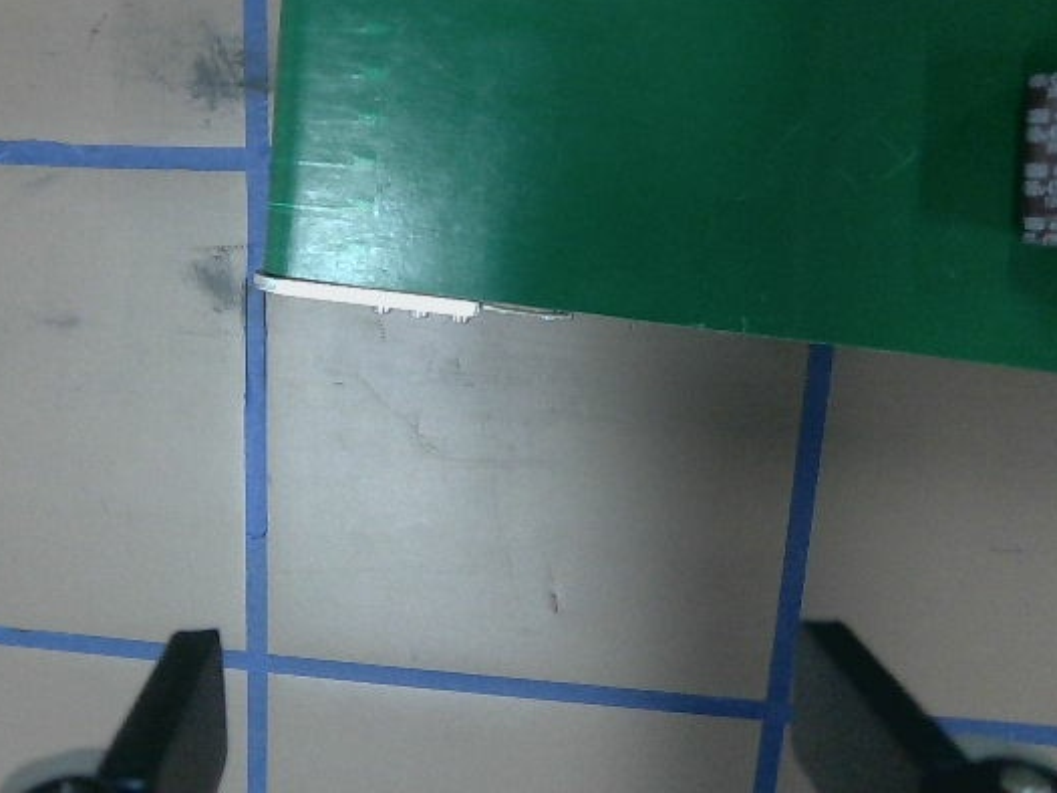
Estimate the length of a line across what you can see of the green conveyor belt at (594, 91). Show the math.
True size ≈ 24.8 cm
Endpoints: (280, 65), (1022, 127)
Apparent size = sqrt((1022 - 280)^2 + (127 - 65)^2) = 745 px
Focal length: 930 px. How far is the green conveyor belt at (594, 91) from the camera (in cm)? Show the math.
Depth = focal length * true size / apparent size = 930 * 24.8 / 745 = 31.0 cm
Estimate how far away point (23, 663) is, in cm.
45.9
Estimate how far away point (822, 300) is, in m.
0.315
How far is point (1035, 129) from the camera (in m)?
0.303
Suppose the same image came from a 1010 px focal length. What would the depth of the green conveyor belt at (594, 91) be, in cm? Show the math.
Depth = focal length * true size / apparent size = 1010 * 24.8 / 745 = 33.6 cm
